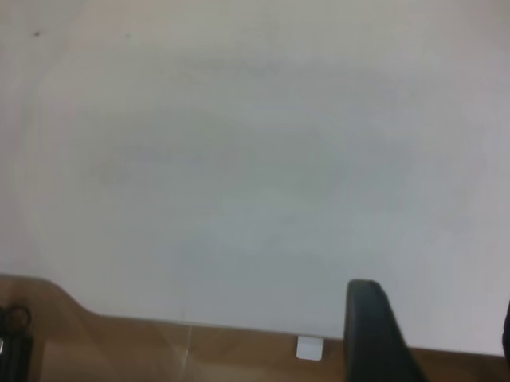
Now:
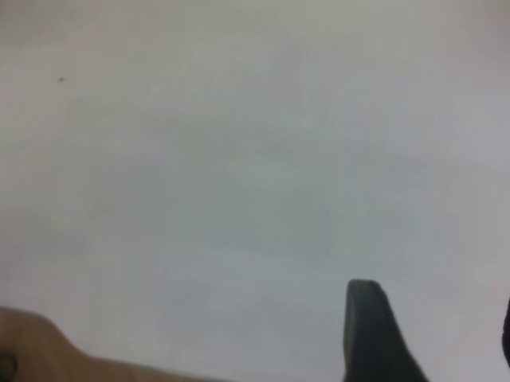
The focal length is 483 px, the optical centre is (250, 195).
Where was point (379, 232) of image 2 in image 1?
[378, 170]
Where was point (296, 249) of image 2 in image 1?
[295, 194]
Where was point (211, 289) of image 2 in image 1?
[212, 240]
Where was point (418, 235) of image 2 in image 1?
[418, 169]
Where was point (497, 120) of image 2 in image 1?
[496, 42]
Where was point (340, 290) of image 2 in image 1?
[341, 231]
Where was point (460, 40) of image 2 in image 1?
out of view
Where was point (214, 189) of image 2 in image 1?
[207, 137]
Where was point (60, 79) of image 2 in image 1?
[33, 31]
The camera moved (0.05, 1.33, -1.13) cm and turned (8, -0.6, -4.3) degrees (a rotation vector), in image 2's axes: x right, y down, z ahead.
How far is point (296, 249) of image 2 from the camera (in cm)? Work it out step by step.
Match in image 1: (295, 194)
Lens distortion: small
With the camera's turn undone = (295, 194) rotated by (-8, 0.6, 4.3) degrees = (298, 265)
Disparity in y = 265 - 249 = 16 px
Pixels from centre = 265 - 195 = 70 px
Depth = (focal length * move down - pixels from centre * move ahead) / disparity = (483 * 1.33 - 70 * (-1.13)) / 16 = (642.39 - (-79.1)) / 16 = 721.49 / 16 = 45.1 cm
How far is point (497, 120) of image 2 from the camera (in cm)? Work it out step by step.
Match in image 1: (496, 42)
Lens distortion: small
With the camera's turn undone = (496, 42) rotated by (-8, 0.6, 4.3) degrees = (503, 131)
Disparity in y = 131 - 120 = 11 px
Pixels from centre = 131 - 195 = -64 px
Depth = (focal length * move down - pixels from centre * move ahead) / disparity = (483 * 1.33 - (-64) * (-1.13)) / 11 = (642.39 - 72.32) / 11 = 570.07 / 11 = 51.8 cm
